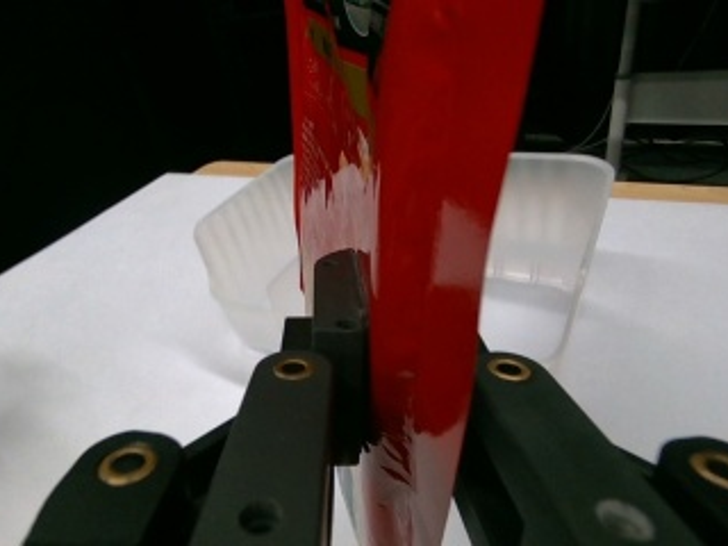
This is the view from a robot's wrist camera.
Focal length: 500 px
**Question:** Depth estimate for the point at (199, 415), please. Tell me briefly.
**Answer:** It's 30.5cm away.

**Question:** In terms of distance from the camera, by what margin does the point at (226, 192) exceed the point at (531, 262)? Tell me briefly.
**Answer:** by 24.2cm

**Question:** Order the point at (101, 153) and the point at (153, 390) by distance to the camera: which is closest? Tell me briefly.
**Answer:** Going with the point at (153, 390).

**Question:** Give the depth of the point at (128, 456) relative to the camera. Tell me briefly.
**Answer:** Roughly 5.9cm from the viewpoint.

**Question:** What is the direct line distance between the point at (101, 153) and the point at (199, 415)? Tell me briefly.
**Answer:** I'd say 115.6cm.

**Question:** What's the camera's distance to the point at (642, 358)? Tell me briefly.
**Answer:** Approximately 28.8cm.

